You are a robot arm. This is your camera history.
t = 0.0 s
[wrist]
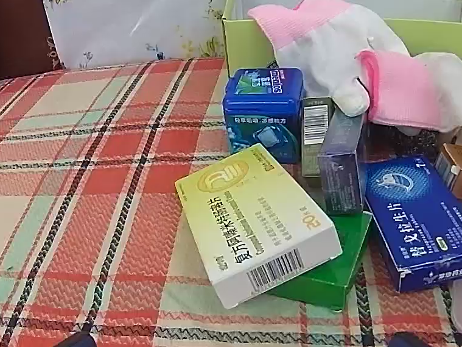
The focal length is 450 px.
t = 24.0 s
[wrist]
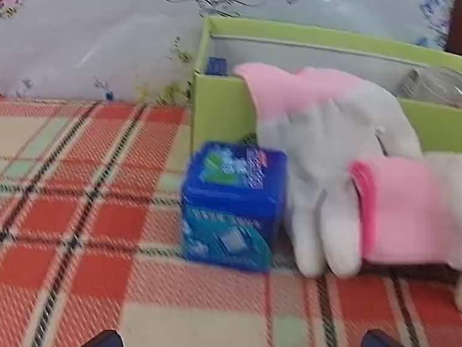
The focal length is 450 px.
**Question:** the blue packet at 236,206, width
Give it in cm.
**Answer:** 5.4 cm

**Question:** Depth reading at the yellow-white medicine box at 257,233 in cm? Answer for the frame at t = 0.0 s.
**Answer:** 22.5 cm

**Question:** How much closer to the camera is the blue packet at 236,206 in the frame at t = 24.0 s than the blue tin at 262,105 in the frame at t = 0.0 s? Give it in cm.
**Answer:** 6.8 cm

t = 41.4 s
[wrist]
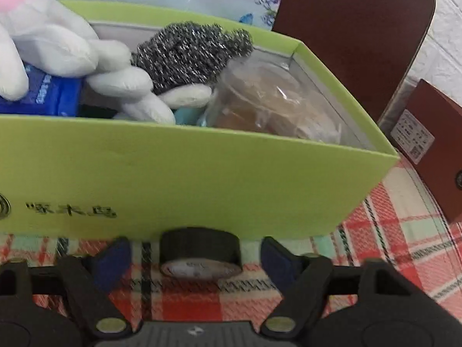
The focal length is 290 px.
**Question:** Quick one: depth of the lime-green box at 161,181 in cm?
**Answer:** 12.2 cm

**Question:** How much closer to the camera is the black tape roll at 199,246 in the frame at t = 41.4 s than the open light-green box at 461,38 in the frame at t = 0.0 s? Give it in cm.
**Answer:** 19.0 cm

